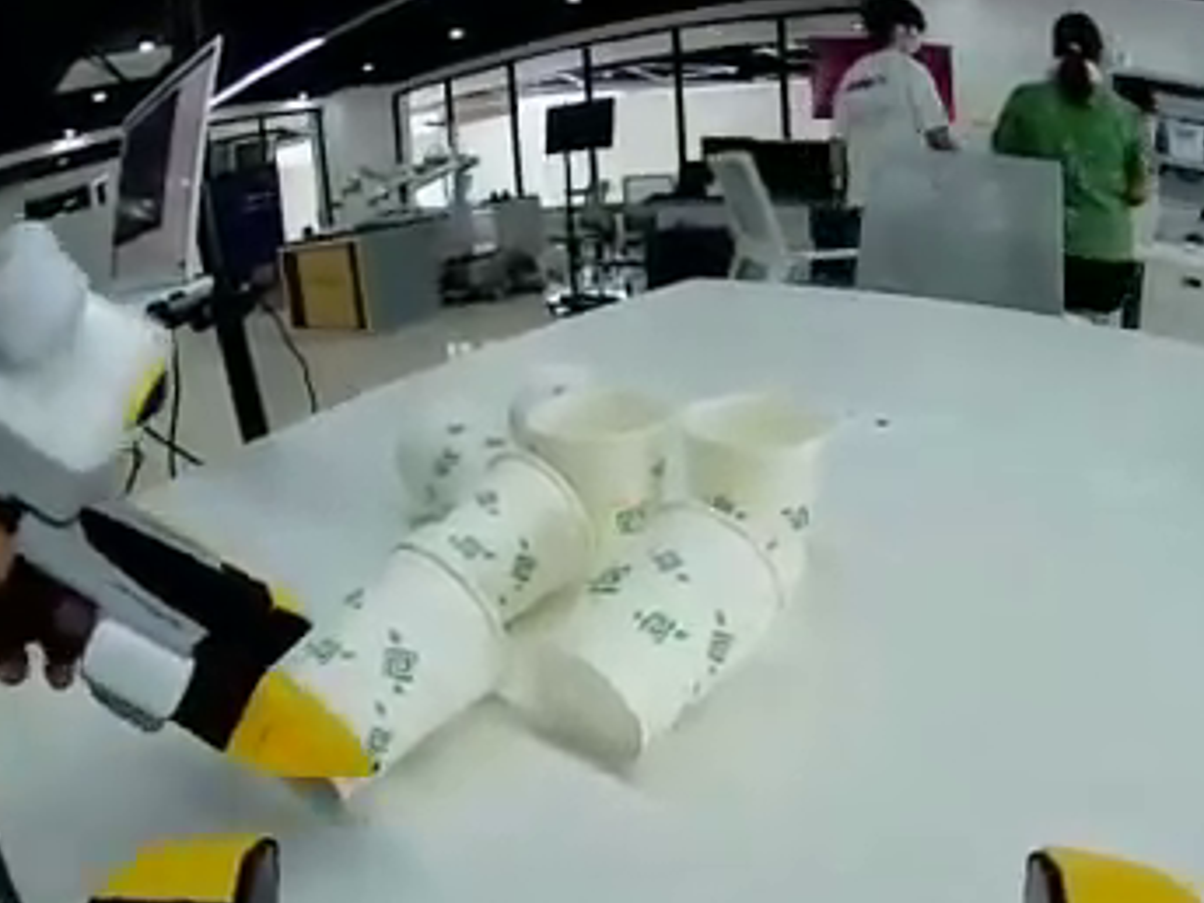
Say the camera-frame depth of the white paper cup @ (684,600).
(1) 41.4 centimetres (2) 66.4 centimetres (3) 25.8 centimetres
3

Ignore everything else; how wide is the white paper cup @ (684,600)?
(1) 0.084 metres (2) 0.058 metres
2

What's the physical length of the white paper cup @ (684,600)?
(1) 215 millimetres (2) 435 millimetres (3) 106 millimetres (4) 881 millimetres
3

